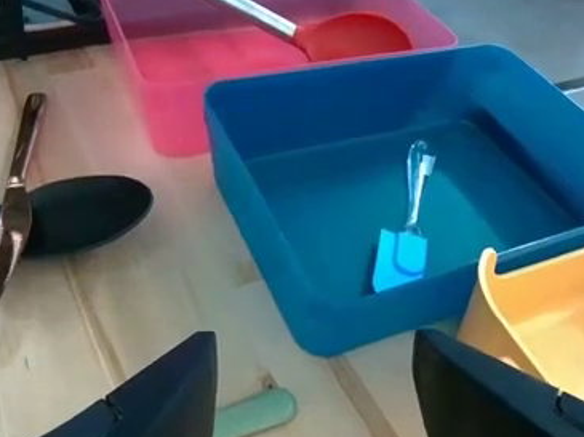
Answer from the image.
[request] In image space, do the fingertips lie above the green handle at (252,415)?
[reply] Yes.
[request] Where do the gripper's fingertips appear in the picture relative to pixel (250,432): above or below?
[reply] In the picture, the gripper's fingertips are above pixel (250,432).
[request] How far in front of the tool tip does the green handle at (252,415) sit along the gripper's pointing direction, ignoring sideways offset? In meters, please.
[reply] 0.123 m.
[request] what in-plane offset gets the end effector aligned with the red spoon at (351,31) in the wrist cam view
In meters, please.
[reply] Approximately 0.057 m right and 0.090 m up.
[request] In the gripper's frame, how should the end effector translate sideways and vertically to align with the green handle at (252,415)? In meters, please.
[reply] Move the gripper 0.023 m left and 0.106 m down.
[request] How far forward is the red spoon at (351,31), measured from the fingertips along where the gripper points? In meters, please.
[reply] Approx. 0.417 m.
